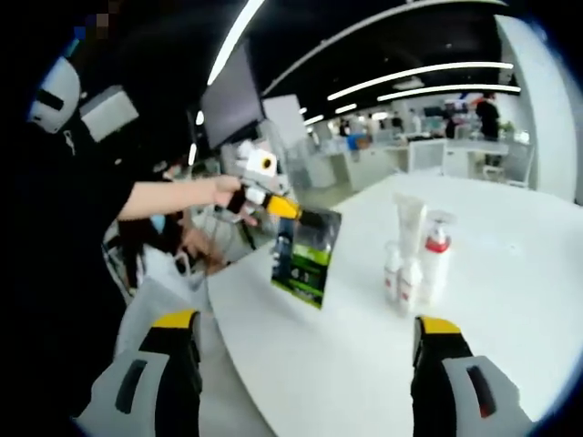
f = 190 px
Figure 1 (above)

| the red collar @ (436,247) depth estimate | 23.4 centimetres |
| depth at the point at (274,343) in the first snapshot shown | 31.1 centimetres |
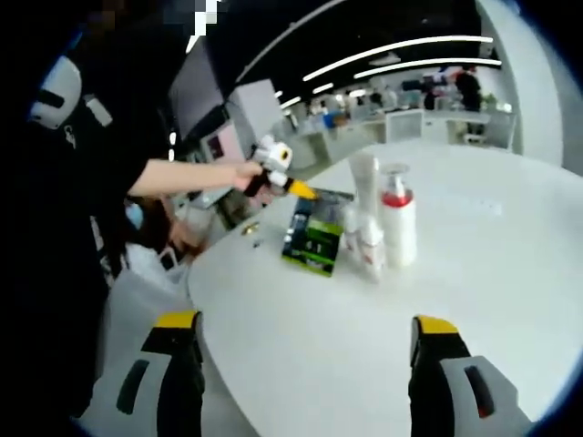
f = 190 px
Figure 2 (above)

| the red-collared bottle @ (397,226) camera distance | 24.6 centimetres |
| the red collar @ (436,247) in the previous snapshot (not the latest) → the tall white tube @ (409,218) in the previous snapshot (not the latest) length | 6.5 centimetres |
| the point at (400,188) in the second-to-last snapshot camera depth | 84.1 centimetres |
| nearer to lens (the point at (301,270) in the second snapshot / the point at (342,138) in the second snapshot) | The point at (301,270) in the second snapshot |
